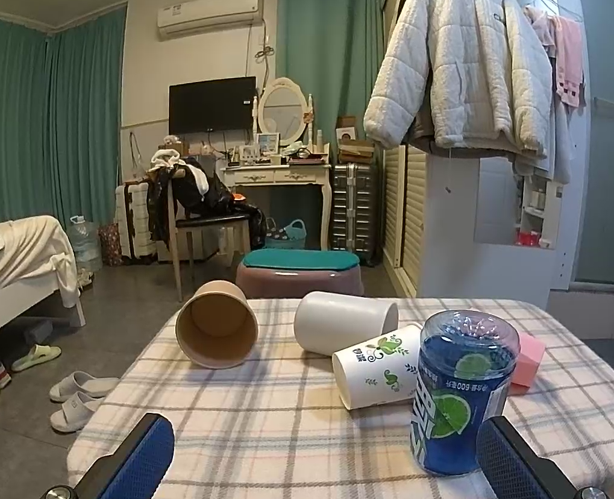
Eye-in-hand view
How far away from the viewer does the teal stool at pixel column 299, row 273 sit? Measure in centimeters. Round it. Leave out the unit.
90
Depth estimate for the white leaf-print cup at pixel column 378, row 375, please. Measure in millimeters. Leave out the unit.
289
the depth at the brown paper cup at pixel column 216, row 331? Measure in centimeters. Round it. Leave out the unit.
44
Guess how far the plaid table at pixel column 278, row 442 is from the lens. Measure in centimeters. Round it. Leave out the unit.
27
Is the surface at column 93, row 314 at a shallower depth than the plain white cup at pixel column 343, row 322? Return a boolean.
false
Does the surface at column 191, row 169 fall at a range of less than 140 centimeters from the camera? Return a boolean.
false
